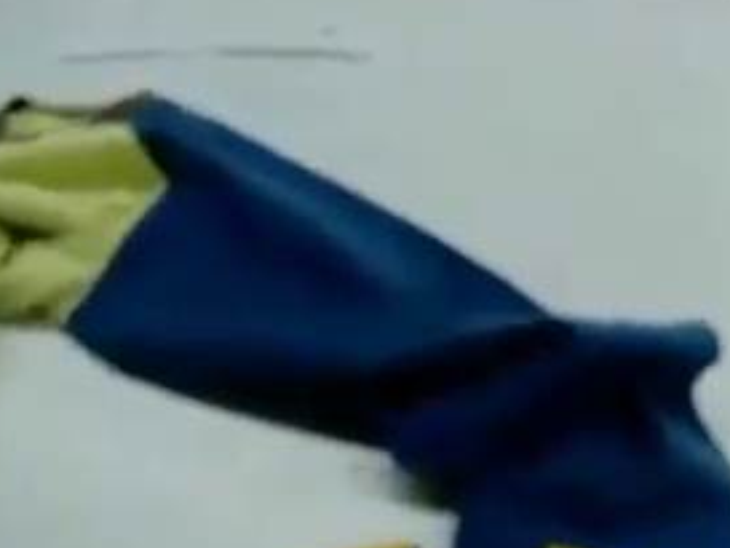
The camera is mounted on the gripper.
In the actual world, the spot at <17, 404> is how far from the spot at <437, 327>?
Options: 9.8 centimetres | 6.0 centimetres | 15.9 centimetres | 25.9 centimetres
15.9 centimetres
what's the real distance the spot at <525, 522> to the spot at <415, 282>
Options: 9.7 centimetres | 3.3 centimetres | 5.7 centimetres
9.7 centimetres
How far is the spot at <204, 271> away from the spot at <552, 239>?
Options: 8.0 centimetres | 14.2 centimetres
14.2 centimetres
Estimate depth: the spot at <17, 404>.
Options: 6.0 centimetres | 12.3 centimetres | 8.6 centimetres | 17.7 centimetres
17.7 centimetres
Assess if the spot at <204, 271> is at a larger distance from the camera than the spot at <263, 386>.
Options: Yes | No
Yes
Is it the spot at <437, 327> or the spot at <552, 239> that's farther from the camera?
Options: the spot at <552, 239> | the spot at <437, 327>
the spot at <552, 239>
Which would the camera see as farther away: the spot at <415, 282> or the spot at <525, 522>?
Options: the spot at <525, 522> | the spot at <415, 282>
the spot at <415, 282>
